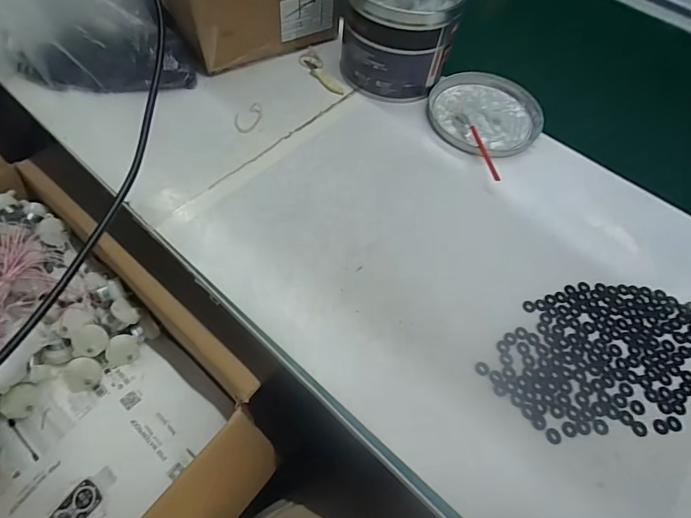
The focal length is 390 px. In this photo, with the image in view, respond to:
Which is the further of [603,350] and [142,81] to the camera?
[142,81]

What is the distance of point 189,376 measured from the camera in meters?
0.428

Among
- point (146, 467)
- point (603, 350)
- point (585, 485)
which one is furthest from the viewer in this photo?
point (146, 467)

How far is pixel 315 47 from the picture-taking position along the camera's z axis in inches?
19.36

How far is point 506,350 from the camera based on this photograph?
0.315 metres

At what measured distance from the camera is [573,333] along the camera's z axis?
0.327 meters

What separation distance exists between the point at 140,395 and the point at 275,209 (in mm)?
247

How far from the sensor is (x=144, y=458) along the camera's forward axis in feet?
1.253

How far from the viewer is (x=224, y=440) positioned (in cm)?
32.8

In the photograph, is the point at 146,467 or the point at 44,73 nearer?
the point at 146,467

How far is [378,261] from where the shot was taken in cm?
34.7

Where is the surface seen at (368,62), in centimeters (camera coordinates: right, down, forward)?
(2.6, -21.6, 43.1)

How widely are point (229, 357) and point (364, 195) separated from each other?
197 millimetres

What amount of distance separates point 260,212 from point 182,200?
72 mm

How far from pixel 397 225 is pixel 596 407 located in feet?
0.700

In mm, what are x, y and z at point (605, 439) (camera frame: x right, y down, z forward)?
(190, 132, 287)

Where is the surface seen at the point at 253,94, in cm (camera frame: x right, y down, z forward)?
(-10.5, -18.9, 45.1)

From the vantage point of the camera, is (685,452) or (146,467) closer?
(685,452)

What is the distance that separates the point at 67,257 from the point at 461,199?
0.470 m

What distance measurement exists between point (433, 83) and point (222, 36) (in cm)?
24.0

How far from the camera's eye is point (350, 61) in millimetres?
459

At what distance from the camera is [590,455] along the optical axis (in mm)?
279

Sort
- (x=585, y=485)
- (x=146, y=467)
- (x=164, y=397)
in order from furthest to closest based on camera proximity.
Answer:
1. (x=164, y=397)
2. (x=146, y=467)
3. (x=585, y=485)
